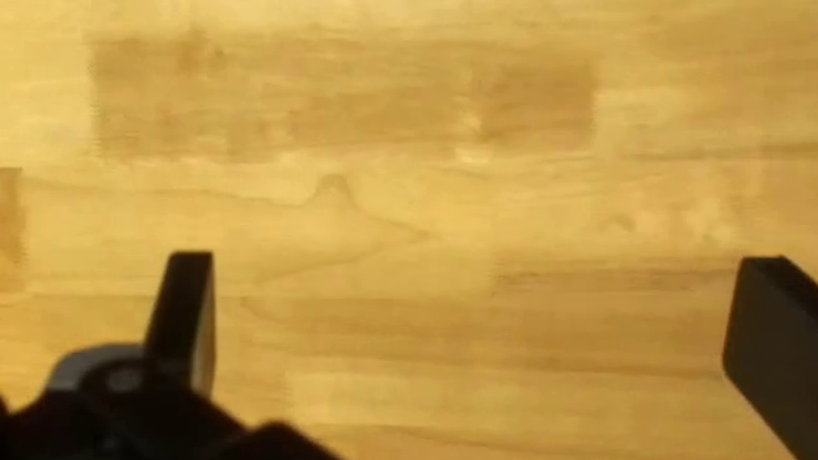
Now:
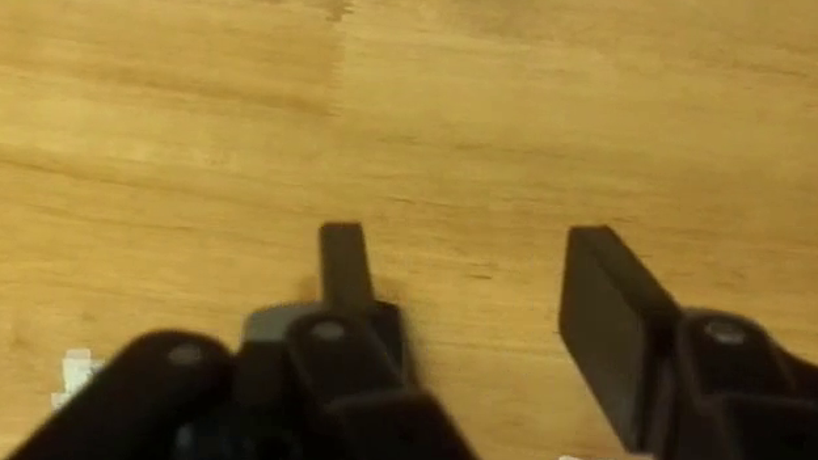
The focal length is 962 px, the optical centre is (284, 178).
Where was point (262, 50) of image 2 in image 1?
[674, 332]
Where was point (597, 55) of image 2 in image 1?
out of view
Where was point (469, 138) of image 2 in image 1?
out of view
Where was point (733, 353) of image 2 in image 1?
on the gripper
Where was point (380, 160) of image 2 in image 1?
hidden
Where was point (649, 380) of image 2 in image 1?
on the gripper
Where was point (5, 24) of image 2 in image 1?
[442, 331]
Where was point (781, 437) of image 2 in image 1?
on the gripper
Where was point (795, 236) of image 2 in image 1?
out of view
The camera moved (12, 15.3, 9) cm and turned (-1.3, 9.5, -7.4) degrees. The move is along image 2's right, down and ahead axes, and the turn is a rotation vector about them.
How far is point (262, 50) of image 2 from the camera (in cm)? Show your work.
In image 1: (674, 332)
Lens distortion: small
Corrected for the turn = (674, 332) rotated by (1.3, -9.5, 7.4) degrees = (478, 339)
Shift in y = 339 - 50 = 289 px
Pixels from centre = 339 - 178 = 161 px
Depth = (focal length * move down - pixels from centre * move ahead) / shift = (962 * 15.3 - 161 * 9) / 289 = (14718.6 - 1449) / 289 = 13269.6 / 289 = 45.9 cm
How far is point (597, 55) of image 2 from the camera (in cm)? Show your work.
In image 1: out of view, so can't triangulate
Depth ~ 45.0 cm
